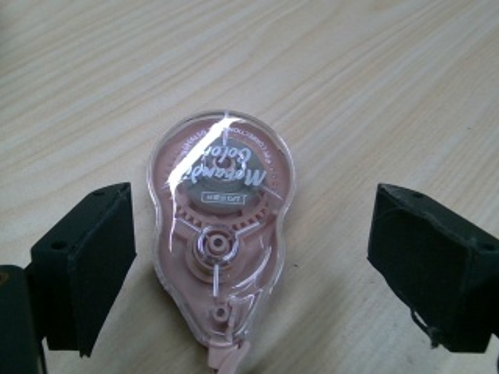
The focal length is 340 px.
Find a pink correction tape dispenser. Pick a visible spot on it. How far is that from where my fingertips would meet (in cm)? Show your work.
Where the fingertips would meet: pixel (253, 209), depth ≈ 11.4 cm
Pink correction tape dispenser: pixel (220, 167), depth ≈ 11.8 cm
Forward = object depth - fingertip depth = 11.8 - 11.4 = 0.4 cm
Right of the fingertips ≈ -1.1 cm
Down from the fingertips ≈ -1.4 cm
Total distance = √(forward² + right² + down²) = √(0.4² + (-1.1)² + (-1.4)²) = 1.8 cm
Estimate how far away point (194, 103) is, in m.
0.149
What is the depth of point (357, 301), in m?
0.111
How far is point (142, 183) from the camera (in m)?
0.129
